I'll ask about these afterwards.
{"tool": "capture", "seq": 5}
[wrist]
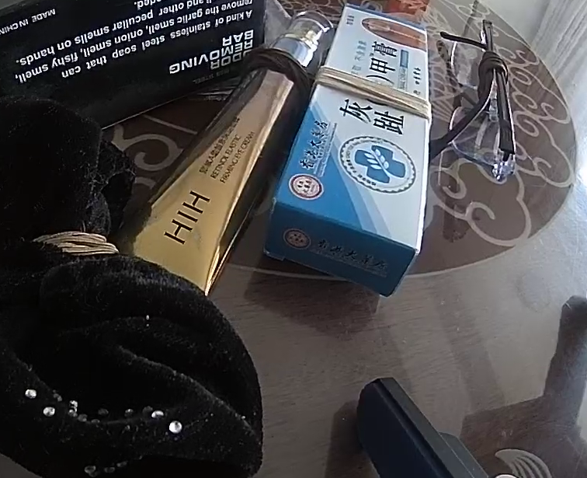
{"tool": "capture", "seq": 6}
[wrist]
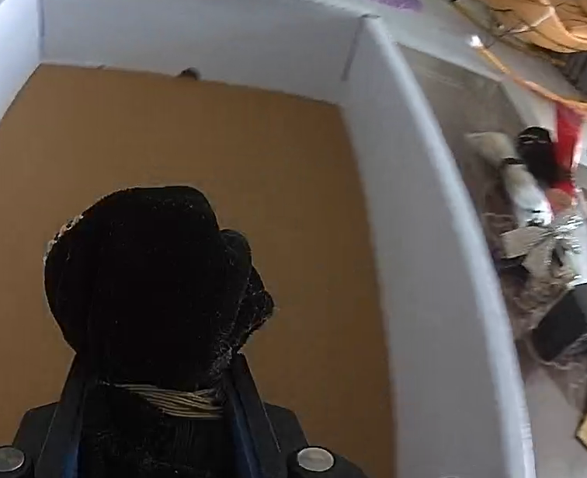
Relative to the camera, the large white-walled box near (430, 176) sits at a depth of 0.275m.
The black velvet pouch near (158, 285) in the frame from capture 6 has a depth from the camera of 0.098m.
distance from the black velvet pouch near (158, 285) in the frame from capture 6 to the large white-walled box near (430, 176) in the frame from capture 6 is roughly 0.214m
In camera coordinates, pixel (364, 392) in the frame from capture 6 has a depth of 0.270m.
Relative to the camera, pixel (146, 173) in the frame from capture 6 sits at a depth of 0.326m.
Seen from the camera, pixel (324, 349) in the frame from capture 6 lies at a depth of 0.280m.
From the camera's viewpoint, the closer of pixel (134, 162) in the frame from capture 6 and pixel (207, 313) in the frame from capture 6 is pixel (207, 313) in the frame from capture 6.
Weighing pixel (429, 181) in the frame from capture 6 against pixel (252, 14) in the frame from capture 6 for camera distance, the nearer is pixel (429, 181) in the frame from capture 6.
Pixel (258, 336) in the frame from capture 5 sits 0.130m from the camera.
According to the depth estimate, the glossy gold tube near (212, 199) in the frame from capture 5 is 0.136m from the camera.
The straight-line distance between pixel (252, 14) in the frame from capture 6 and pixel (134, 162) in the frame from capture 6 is 0.160m.
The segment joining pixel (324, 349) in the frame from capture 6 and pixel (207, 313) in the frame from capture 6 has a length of 0.190m.
